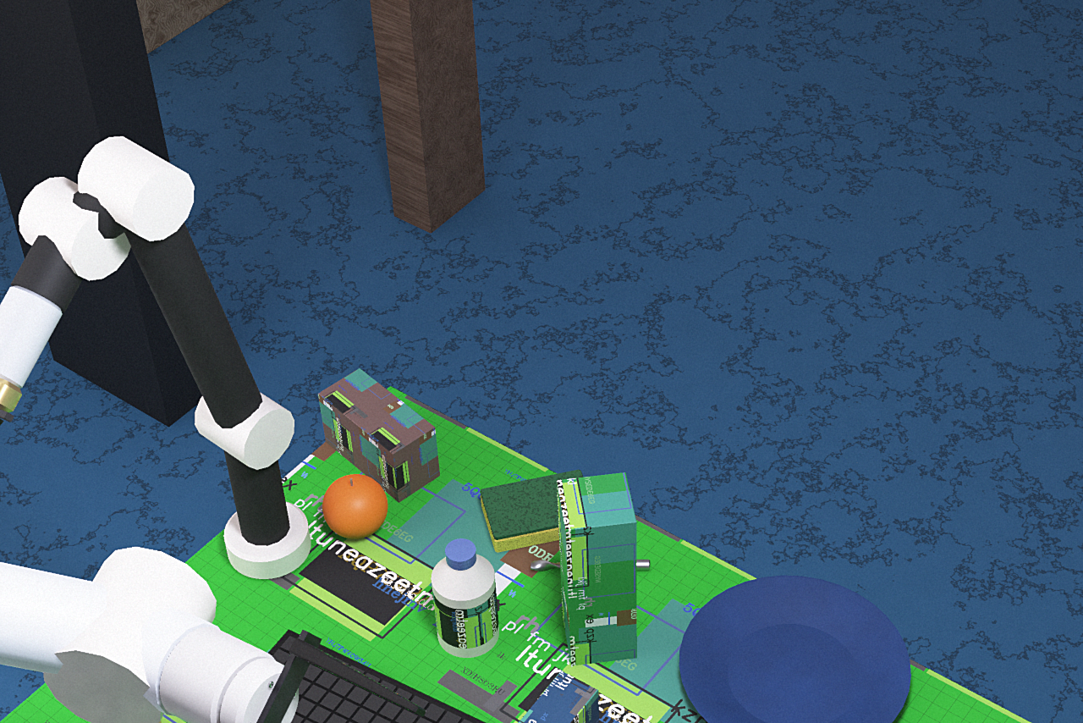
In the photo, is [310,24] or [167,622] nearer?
[167,622]

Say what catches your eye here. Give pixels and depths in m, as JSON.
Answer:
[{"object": "plate", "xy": [794, 655], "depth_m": 1.881}, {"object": "bottle", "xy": [465, 601], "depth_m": 1.840}]

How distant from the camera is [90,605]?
1.469 metres

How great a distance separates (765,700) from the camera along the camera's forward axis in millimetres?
1842

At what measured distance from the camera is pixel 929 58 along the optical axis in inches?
155.14

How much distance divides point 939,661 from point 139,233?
1603 millimetres

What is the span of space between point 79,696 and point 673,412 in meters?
1.811

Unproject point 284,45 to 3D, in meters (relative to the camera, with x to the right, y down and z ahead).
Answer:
(-0.552, -0.680, 4.065)

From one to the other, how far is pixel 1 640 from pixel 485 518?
27.20 inches

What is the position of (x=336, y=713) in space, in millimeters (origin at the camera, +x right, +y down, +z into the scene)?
(-199, 342, 1836)

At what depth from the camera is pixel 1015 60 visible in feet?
12.877

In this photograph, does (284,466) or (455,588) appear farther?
(284,466)

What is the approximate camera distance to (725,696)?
1843mm

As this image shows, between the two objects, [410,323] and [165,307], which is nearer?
[165,307]

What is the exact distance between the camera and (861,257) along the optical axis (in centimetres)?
347.4

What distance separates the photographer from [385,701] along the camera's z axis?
1.843m

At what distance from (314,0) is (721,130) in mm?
1016

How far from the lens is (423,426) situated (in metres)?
2.035
